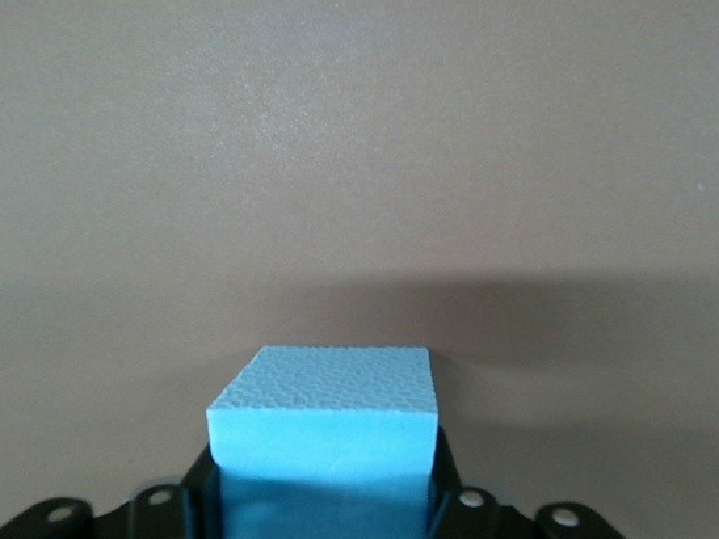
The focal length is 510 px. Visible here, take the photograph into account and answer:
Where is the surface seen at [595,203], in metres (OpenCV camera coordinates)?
(0.080, -0.022, 0.171)

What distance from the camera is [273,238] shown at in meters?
0.181

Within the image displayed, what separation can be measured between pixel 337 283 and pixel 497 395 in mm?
70

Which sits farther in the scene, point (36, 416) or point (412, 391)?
point (36, 416)

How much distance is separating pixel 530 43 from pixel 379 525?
15.4 centimetres

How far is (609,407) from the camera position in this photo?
0.178 metres

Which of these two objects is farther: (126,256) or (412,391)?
(126,256)

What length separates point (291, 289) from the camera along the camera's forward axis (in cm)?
18.2

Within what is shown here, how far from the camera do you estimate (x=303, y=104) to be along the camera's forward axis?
0.175m

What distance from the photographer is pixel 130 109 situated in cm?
18.0

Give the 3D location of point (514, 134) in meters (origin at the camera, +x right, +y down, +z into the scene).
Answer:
(0.053, -0.046, 0.170)

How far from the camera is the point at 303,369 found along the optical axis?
15.9cm

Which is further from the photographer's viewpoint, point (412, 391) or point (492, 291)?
point (492, 291)

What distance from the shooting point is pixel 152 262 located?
18.5 cm

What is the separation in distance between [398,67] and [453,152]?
3.4cm

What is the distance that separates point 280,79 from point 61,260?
10.4 centimetres

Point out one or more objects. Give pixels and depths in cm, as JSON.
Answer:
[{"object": "blue block", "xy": [324, 442], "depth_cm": 12.8}]

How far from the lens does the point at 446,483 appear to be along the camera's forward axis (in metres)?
0.124
